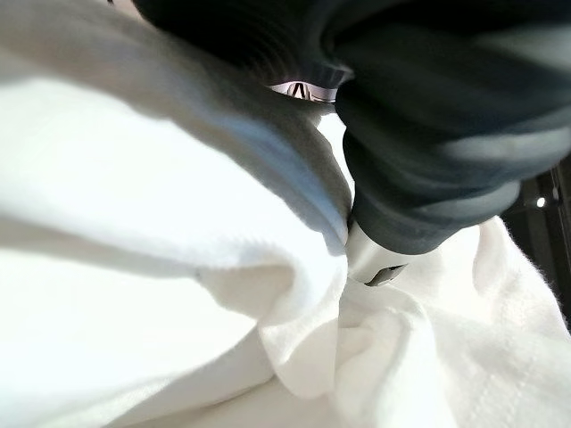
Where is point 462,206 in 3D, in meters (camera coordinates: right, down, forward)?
(0.039, -0.005, 0.064)

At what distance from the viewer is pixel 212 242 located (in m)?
0.066

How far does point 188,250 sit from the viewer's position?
64mm

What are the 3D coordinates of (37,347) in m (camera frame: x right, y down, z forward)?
(-0.055, 0.026, 0.061)

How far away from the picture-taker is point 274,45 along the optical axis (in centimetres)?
6.7

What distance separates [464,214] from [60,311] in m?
0.094

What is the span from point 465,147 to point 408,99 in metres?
0.013

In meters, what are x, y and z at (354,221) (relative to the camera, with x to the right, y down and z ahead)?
(0.016, -0.002, 0.072)

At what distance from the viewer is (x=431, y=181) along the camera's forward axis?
0.058 m

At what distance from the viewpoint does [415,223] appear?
65 mm

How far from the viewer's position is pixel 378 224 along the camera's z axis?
66mm

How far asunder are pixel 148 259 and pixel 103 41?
48 mm

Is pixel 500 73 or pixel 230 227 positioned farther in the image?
pixel 230 227

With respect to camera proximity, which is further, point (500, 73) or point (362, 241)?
point (362, 241)

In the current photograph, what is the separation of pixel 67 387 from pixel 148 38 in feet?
0.267

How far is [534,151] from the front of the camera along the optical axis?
0.050 m

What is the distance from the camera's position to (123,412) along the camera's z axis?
72 mm

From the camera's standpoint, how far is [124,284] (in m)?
0.067

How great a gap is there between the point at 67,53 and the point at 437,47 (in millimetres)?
70
